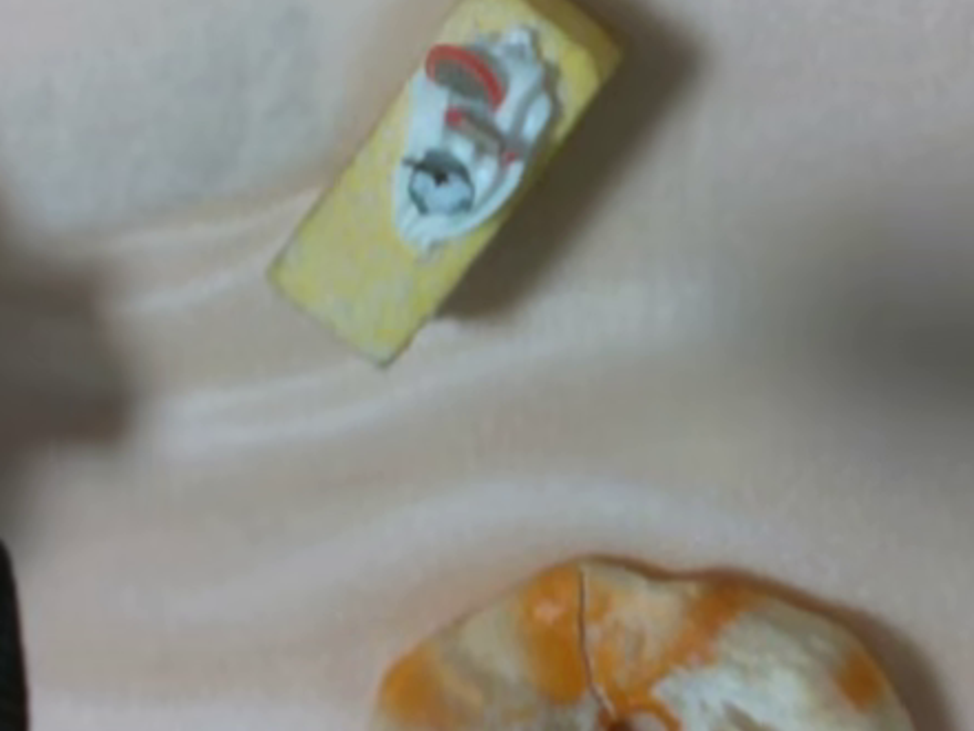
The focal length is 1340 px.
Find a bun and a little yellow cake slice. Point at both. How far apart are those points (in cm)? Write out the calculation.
Bun: at (646, 694), depth ≈ 25.6 cm
Little yellow cake slice: at (447, 164), depth ≈ 20.6 cm
Gap across the image ≈ 10.3 cm
Depth gap = 25.6 - 20.6 = 5.0 cm
Straight-line distance = √(gap across the image² + depth gap²) = √(10.3² + 5.0²) = 11.4 cm
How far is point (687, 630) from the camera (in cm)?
24.8
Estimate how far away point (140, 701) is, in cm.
29.0
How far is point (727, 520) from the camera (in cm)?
25.7
